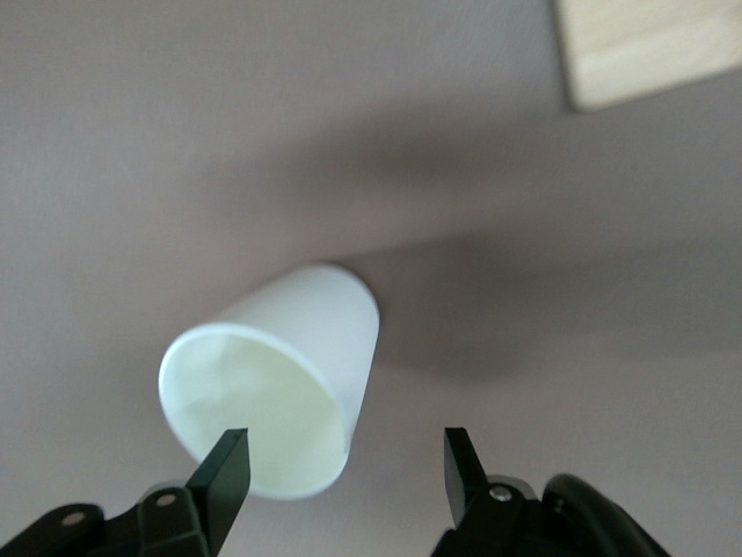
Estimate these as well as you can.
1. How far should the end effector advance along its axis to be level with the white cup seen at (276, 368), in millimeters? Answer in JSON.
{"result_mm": 54}
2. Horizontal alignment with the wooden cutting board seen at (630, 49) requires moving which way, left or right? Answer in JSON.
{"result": "right"}
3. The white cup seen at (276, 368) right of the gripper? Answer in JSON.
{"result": false}
